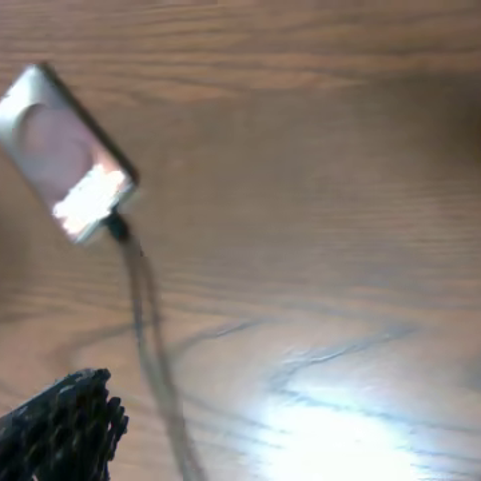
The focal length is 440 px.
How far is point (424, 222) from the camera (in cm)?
30.3
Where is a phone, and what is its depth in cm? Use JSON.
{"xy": [78, 173], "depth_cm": 36.7}
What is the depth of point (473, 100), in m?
0.304
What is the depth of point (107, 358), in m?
0.352
